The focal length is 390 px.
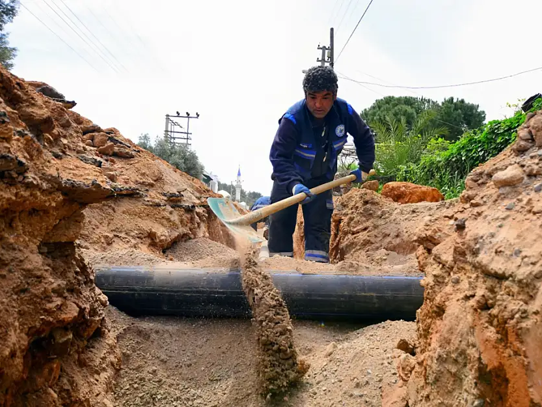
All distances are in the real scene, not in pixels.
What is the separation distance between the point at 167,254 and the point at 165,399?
3.61m

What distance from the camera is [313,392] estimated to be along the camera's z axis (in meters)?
1.90

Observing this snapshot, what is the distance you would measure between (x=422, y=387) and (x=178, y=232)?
16.0 ft

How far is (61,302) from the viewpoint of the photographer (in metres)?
1.60

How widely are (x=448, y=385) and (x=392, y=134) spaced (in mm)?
10401

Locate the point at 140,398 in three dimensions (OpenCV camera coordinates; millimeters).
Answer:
(-659, 989, 1995)

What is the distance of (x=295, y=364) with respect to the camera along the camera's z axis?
1.97 metres

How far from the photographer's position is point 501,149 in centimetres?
606

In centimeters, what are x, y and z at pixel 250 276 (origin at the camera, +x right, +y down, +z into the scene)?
(-13, 50, 265)

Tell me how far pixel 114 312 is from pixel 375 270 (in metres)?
1.92

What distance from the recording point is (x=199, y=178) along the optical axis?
828 inches

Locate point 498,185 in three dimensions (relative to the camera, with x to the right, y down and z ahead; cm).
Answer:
(74, -6, 121)

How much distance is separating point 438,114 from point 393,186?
14.3m

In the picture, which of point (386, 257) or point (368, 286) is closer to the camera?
point (368, 286)

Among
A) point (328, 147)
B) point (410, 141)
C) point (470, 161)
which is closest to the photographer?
point (328, 147)

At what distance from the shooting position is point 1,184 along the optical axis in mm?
1328

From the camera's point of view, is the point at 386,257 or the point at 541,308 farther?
the point at 386,257

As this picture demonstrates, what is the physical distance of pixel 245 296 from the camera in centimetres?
268

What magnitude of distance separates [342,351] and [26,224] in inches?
66.3

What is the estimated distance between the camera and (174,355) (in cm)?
239

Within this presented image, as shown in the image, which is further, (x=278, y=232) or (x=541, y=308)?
(x=278, y=232)

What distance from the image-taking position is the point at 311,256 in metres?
4.58

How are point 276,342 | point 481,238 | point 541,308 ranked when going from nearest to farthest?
point 541,308 → point 481,238 → point 276,342
